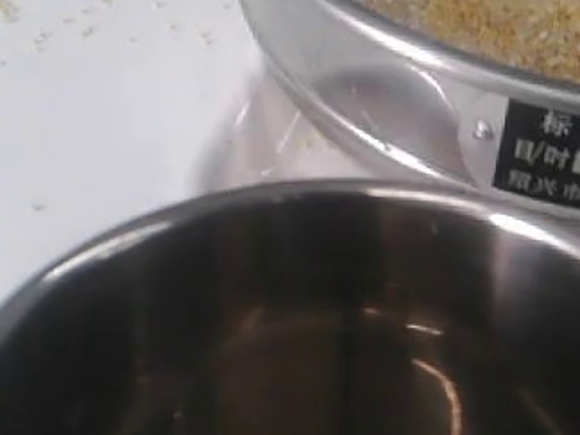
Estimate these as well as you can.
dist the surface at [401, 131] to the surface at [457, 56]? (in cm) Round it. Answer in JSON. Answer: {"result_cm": 3}
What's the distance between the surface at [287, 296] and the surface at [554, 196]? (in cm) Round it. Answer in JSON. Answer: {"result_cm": 7}
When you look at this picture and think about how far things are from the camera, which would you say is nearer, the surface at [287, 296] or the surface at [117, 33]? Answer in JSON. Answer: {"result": "surface at [287, 296]"}
